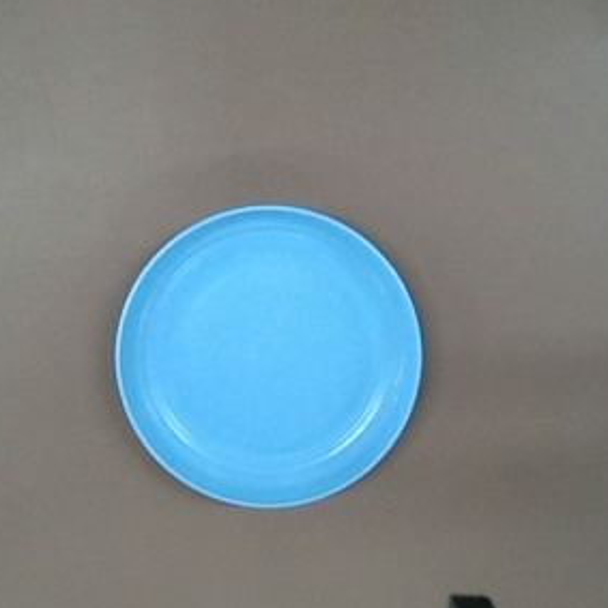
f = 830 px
I'm about to grab the blue plate. How wide is it? Reply in plain English. Something like 7.9 inches.
how far away is the blue plate from the camera in this shot
Reply in plain English. About 21.9 inches.
